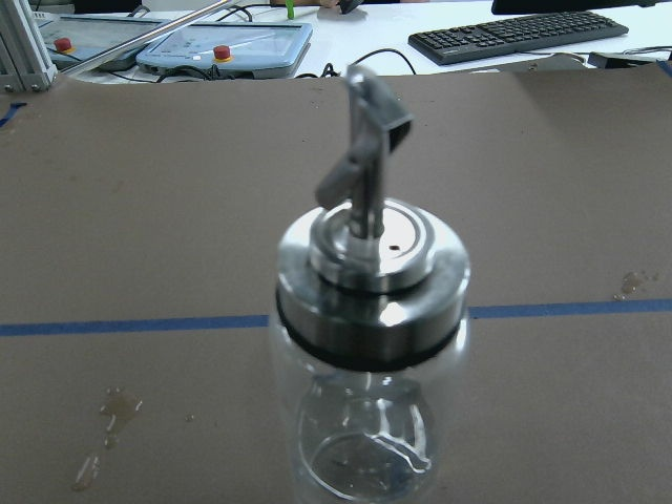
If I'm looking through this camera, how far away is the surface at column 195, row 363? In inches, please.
Looks like 11.9 in.

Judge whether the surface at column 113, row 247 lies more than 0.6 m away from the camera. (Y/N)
N.

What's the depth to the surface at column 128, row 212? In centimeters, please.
The camera is 42.1 cm from the surface at column 128, row 212.

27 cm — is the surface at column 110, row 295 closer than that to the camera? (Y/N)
N.

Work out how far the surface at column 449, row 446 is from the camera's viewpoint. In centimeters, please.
Looks like 26.1 cm.

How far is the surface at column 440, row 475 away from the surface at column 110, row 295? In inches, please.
That's roughly 9.9 in.

